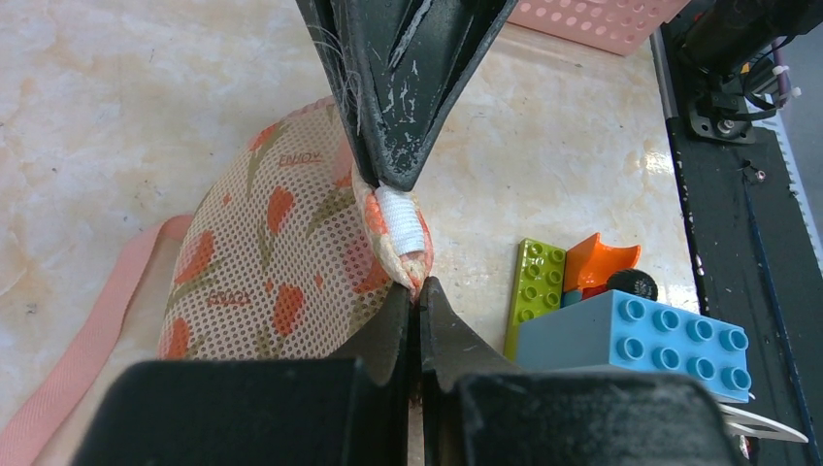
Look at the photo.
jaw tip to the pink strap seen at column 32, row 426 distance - 220 mm
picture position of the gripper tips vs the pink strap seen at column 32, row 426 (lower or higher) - higher
